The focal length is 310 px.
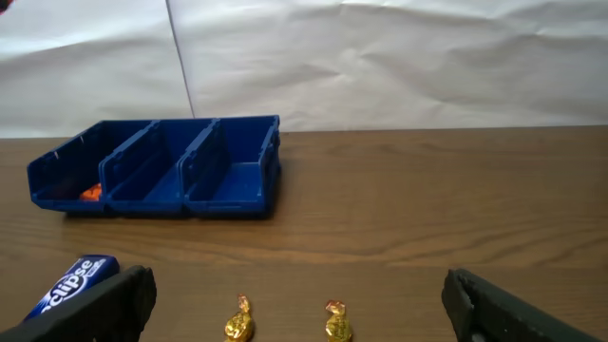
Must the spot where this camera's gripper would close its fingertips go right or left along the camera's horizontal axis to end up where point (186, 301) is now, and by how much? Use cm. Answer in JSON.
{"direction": "left", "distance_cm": 10.9}

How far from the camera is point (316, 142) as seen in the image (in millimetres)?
581

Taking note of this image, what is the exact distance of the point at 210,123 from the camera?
1.487ft

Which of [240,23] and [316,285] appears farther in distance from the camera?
[240,23]

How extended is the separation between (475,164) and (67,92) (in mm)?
765

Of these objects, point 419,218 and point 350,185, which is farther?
point 350,185

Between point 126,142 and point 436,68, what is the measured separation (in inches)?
19.63

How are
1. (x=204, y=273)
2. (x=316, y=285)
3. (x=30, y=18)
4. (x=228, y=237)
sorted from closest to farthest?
(x=316, y=285) → (x=204, y=273) → (x=228, y=237) → (x=30, y=18)

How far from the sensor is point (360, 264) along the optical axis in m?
0.321

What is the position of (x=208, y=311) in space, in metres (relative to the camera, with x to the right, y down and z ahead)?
(-0.086, 0.125, 0.283)

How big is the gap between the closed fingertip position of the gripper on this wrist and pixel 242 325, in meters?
0.191

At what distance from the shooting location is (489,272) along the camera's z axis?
30.2 centimetres

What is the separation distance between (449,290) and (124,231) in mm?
396

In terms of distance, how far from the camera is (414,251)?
33.2 centimetres

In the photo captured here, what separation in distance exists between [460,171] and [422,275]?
22.4 cm

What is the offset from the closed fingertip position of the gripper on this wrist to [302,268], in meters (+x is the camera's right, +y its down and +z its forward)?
(0.000, 0.066, 0.220)

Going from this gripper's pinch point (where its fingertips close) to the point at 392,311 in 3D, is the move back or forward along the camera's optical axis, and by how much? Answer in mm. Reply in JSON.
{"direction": "forward", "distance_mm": 173}

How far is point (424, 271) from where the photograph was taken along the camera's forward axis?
30.8cm

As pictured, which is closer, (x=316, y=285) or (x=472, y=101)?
(x=316, y=285)

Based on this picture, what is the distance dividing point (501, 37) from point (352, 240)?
425mm

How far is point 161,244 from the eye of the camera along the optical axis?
0.362 metres

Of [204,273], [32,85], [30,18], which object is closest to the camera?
[204,273]

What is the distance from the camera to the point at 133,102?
0.609 metres

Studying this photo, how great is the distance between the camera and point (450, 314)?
96mm

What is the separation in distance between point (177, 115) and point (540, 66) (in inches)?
25.87

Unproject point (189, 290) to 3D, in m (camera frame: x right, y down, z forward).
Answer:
(-0.111, 0.114, 0.304)

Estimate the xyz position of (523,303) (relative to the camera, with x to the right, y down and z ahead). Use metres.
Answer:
(0.051, 0.030, 0.072)
